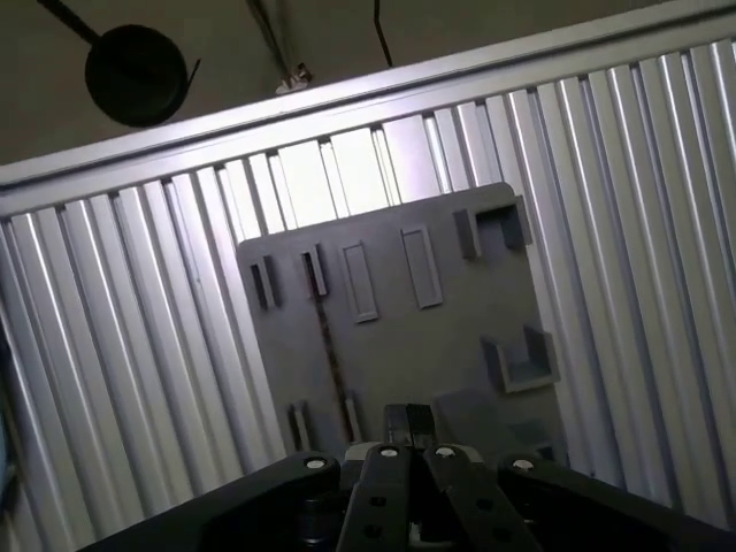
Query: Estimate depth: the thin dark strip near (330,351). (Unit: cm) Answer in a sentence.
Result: The camera sees the thin dark strip near (330,351) at a depth of 32.9 centimetres.
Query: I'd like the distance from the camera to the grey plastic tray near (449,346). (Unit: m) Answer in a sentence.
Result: The grey plastic tray near (449,346) sits 0.333 metres from the camera.
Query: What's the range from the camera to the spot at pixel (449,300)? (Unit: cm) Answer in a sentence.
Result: The distance between the lens and the spot at pixel (449,300) is 33.1 centimetres.
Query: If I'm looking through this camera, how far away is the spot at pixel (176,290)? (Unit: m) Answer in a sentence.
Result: In this image, the depth of the spot at pixel (176,290) is roughly 0.333 metres.
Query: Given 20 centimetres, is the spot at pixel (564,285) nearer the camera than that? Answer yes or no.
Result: No.
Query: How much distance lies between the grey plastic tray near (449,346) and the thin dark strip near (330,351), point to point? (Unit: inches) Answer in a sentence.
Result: A straight line from the grey plastic tray near (449,346) to the thin dark strip near (330,351) would be 3.4 inches long.
